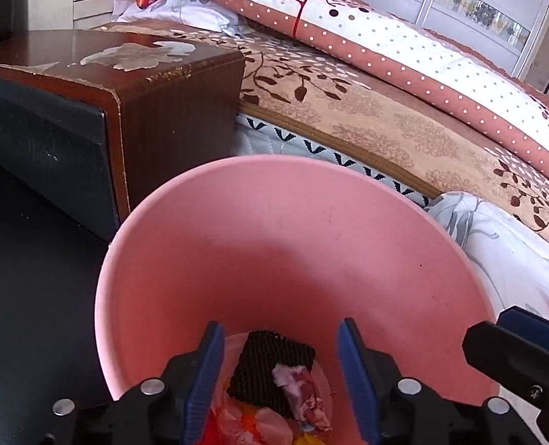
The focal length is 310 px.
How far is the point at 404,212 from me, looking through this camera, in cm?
21.6
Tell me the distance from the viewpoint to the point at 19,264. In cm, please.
27.3
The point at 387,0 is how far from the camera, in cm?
185.2
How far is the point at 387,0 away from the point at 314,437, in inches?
104.7
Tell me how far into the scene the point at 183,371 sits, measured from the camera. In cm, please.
8.4
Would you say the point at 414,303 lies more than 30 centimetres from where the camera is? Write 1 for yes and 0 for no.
0
